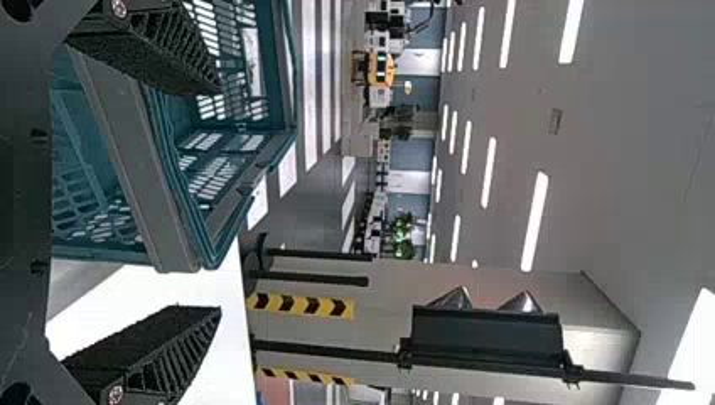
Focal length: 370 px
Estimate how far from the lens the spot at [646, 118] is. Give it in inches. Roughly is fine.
Its depth is about 96 inches.
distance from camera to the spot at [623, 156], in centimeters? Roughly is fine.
Maybe 267 centimeters.
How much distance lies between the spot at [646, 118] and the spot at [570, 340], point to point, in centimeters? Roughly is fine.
~157 centimeters
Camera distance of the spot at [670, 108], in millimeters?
I'd say 2230 millimeters.
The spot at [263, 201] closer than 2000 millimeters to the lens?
nope
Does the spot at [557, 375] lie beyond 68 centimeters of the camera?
yep
